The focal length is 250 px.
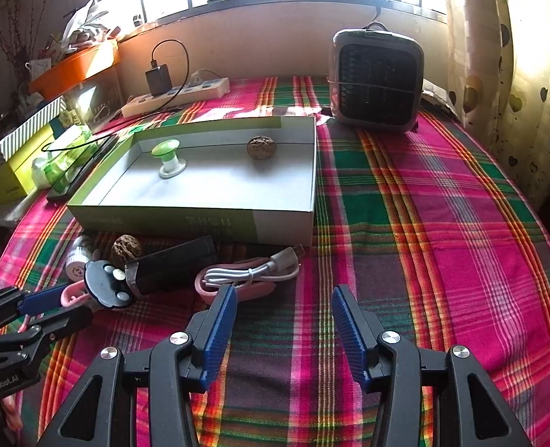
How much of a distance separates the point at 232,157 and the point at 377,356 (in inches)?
9.38

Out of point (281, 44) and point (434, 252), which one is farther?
point (281, 44)

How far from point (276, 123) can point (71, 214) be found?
28.0 centimetres

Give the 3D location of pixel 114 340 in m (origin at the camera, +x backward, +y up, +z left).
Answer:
(-0.132, -0.082, 0.113)

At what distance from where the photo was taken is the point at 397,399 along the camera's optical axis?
0.154 feet

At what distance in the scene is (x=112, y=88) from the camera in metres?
0.498

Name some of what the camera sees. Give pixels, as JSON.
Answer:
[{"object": "coiled white cable", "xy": [252, 272]}]

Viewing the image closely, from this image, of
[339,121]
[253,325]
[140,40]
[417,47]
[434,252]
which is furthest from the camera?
[140,40]

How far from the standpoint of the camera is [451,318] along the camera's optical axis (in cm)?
12.2

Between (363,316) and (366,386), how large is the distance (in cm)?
3.0

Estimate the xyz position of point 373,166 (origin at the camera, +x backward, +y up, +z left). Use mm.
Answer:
(-235, 59, -100)

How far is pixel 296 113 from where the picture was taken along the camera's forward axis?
0.334 m

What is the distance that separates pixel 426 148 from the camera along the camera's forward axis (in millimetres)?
261

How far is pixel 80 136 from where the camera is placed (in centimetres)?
33.3

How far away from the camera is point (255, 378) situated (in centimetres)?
11.7

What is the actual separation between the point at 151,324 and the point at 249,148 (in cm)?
18.3

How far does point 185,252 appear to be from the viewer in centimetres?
14.8

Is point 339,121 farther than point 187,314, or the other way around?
point 339,121
